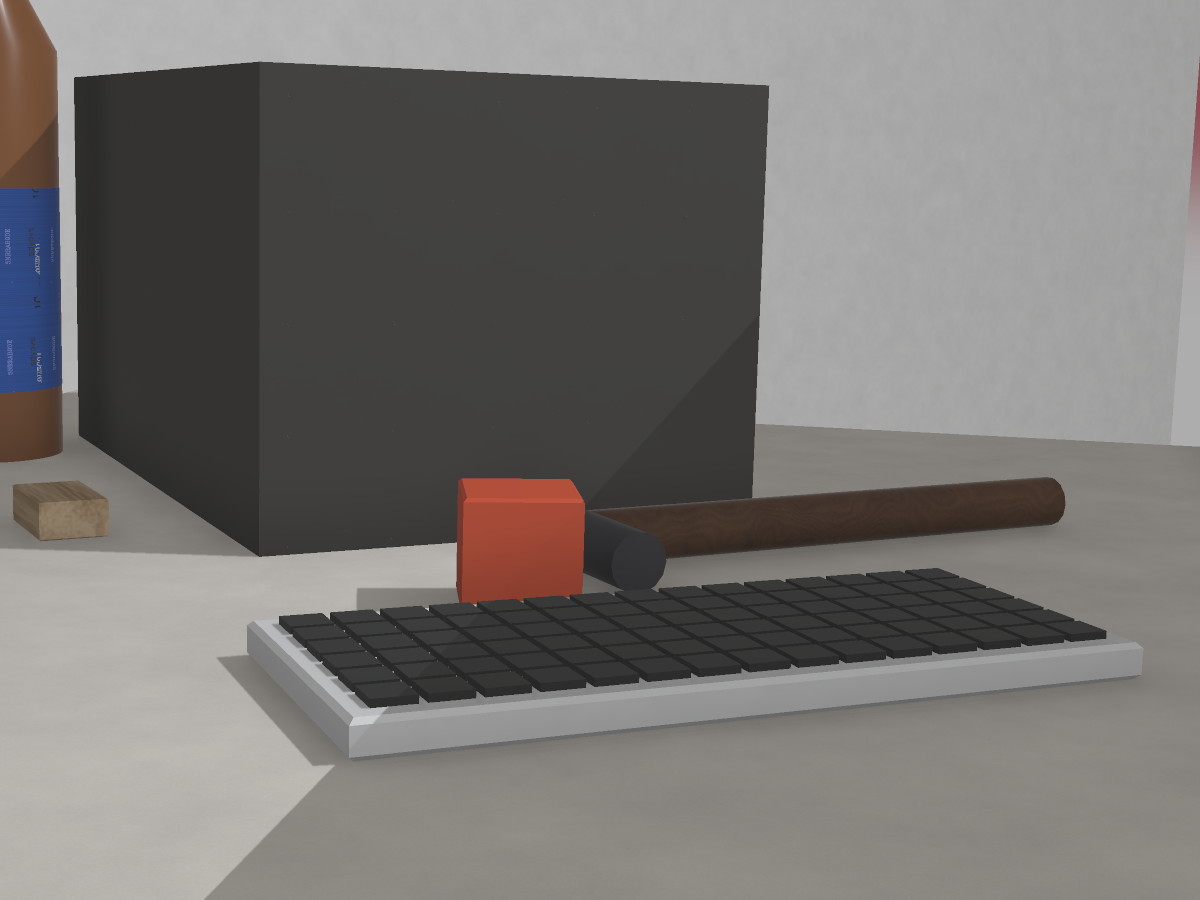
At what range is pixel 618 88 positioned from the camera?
92.0 centimetres

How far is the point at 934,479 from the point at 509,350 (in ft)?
1.089

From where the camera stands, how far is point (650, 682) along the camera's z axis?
63.6 cm

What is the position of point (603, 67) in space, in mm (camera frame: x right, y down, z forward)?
(8, -909, 4592)

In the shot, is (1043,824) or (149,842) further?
(1043,824)

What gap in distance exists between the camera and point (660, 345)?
951 millimetres

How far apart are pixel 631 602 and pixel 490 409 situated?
0.669 ft

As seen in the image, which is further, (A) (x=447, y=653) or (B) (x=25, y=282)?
(B) (x=25, y=282)

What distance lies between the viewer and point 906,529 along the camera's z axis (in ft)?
3.096

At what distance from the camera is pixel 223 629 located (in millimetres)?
744

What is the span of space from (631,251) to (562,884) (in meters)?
0.486

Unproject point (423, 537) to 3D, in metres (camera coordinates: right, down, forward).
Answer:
(-0.083, 0.041, 0.909)

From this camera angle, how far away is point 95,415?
1163mm

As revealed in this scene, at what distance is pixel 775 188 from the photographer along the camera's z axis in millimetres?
4957

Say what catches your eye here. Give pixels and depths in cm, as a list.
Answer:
- block [60,510]: 89.5 cm
- keyboard [668,658]: 65.5 cm

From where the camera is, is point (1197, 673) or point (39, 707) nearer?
point (39, 707)

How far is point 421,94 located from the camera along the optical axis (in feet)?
2.872

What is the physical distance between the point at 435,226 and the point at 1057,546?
34.2 cm
